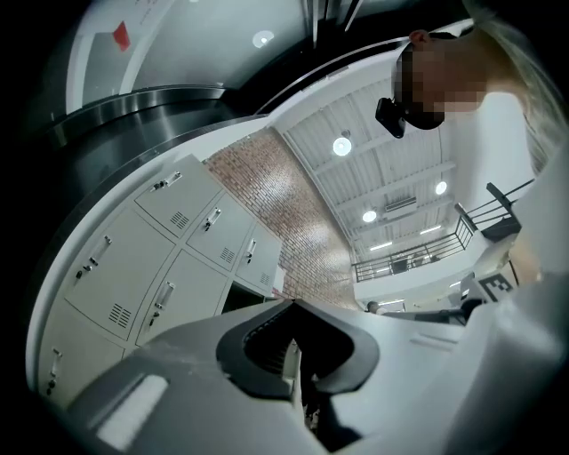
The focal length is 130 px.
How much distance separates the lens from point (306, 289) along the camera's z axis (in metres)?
1.759

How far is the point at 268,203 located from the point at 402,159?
13.789 ft

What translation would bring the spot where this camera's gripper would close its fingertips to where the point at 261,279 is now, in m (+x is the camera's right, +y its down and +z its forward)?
(-0.155, 0.252, 0.660)

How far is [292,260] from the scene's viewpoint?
1734mm

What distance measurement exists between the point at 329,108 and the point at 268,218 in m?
3.275

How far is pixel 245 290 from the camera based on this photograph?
685mm

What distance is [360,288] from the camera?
3544mm

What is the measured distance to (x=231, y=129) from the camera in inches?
39.94

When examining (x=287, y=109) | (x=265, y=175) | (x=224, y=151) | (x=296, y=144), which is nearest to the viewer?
(x=224, y=151)

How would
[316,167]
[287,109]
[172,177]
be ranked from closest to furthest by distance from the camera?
[172,177] < [287,109] < [316,167]

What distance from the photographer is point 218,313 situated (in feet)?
1.641

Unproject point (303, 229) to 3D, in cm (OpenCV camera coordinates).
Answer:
(29.7, 1.6, 227.9)

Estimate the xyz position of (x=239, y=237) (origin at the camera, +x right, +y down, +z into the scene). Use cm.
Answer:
(-26.7, 5.1, 74.2)

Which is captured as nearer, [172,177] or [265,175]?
[172,177]

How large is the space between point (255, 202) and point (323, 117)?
3.109m

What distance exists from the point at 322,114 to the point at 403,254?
505.7 cm

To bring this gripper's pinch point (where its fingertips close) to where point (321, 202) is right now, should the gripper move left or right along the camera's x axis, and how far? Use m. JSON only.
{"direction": "right", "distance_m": 1.008}

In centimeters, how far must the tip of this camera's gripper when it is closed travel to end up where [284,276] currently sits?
146.1

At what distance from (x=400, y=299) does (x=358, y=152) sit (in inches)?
183.67

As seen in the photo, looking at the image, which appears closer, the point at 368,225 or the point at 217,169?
the point at 217,169

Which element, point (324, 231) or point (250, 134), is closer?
point (250, 134)

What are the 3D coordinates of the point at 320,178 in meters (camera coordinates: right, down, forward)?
(1.050, -1.559, 3.906)

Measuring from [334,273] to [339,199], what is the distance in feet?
8.463

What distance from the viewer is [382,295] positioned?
3090 millimetres

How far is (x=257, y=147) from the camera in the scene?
78.33 inches

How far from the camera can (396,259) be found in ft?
11.570

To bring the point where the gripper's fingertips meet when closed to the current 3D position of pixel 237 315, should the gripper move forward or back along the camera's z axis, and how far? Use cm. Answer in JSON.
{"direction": "back", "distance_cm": 3.3}
